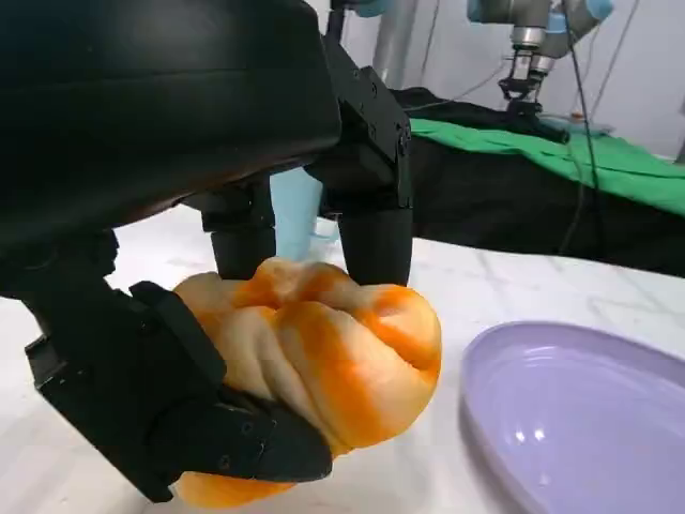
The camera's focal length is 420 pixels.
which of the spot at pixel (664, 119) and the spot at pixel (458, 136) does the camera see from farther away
the spot at pixel (664, 119)
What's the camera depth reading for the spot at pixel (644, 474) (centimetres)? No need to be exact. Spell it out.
twenty-two centimetres
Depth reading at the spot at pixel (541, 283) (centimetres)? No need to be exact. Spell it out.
forty-five centimetres
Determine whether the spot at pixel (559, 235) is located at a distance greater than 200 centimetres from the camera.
no
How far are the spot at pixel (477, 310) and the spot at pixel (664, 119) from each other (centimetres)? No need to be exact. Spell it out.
two hundred four centimetres
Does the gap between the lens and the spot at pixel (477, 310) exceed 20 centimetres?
yes
